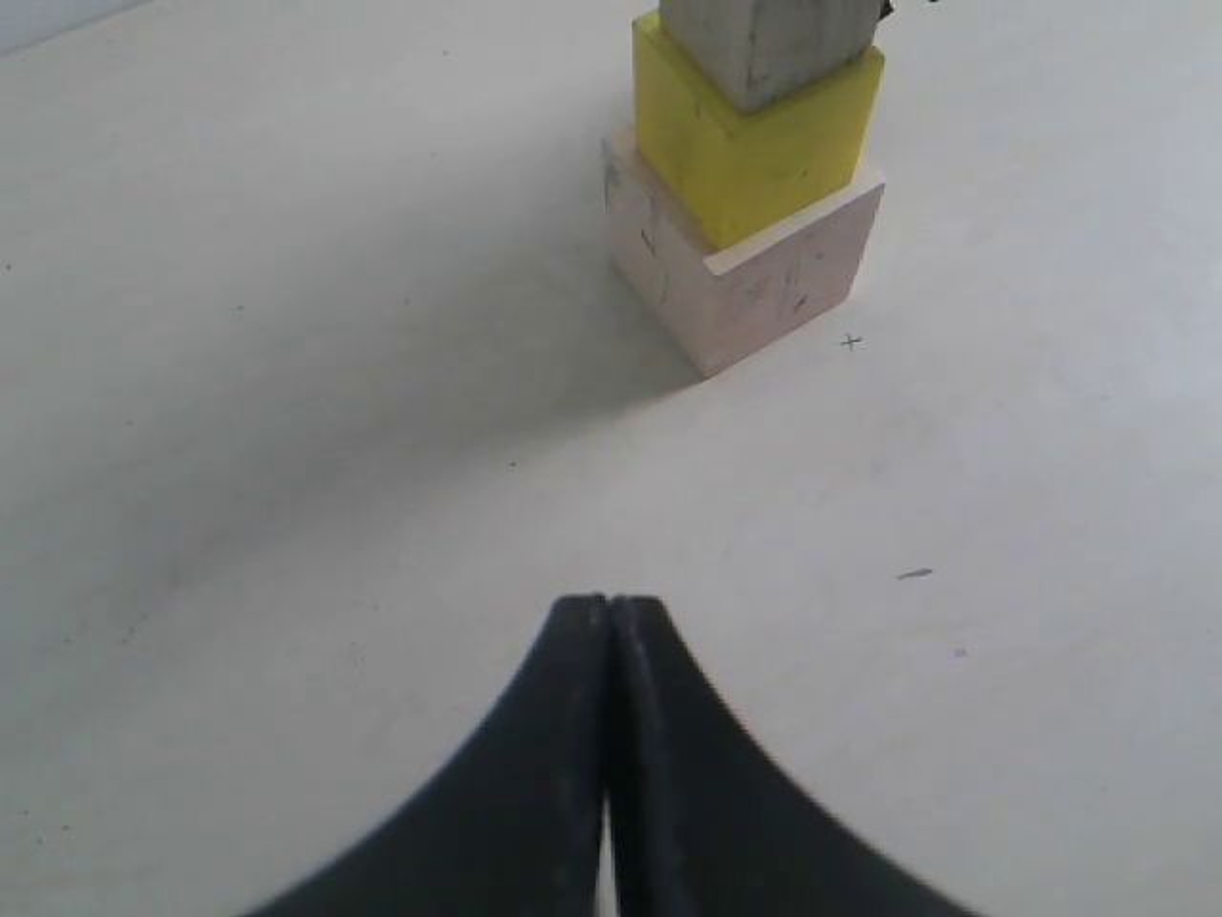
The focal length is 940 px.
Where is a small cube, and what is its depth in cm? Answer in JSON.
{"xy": [728, 300], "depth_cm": 35.9}
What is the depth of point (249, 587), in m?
0.376
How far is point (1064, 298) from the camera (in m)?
0.419
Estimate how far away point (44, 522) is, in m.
0.393
